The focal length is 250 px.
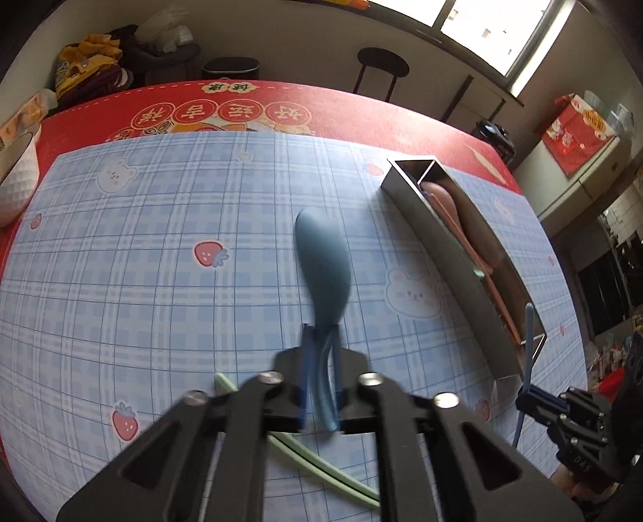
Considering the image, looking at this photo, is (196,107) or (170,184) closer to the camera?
(170,184)

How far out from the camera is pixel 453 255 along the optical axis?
8.68 inches

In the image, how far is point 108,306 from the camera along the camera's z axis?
145mm

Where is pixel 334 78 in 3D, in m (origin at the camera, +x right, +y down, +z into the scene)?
(0.072, -0.887, 0.910)

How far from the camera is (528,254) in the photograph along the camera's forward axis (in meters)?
0.328

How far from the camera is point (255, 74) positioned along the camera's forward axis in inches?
28.50

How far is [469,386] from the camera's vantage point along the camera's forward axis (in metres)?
0.191

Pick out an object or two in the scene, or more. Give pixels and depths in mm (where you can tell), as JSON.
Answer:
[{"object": "table", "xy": [121, 281], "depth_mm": 158}, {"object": "blue spoon", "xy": [322, 265]}]

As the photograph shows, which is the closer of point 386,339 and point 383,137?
point 386,339

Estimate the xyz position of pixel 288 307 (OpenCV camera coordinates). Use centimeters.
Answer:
(-2.4, 3.1, 18.8)

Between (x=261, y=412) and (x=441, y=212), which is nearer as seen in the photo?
(x=261, y=412)

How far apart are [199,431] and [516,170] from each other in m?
2.148

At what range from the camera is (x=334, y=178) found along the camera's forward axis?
269mm

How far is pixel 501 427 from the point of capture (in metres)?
0.174

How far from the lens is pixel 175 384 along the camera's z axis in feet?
0.457

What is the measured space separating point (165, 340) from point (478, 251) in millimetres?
345

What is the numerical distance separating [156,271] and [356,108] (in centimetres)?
41.4

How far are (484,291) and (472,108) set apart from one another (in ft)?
4.991
